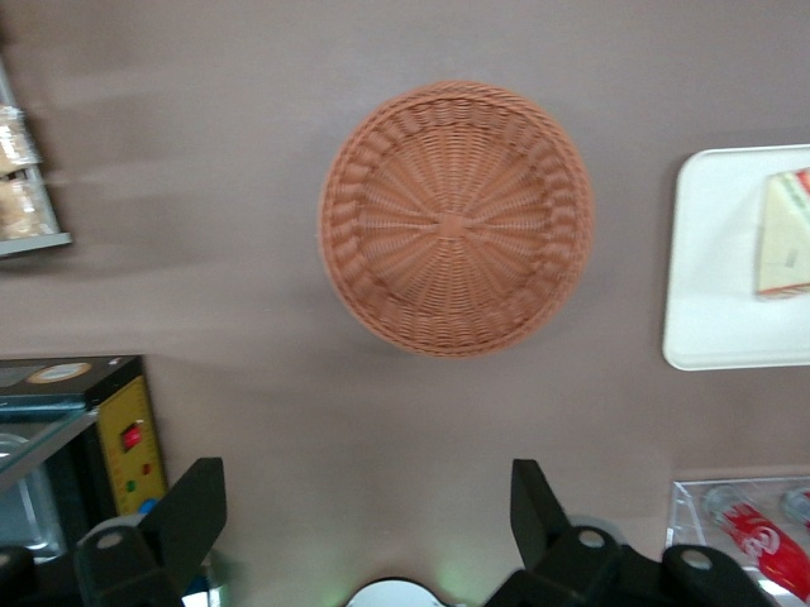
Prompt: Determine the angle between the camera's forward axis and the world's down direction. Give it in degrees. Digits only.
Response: 14

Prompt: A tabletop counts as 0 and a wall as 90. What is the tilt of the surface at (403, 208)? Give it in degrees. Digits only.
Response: 2

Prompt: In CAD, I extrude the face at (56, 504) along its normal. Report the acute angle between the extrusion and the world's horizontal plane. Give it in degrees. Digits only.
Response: 71

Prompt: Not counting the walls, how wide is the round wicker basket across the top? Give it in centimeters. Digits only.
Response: 27.6

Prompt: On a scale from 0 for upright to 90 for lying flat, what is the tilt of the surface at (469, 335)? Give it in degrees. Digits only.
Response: 42

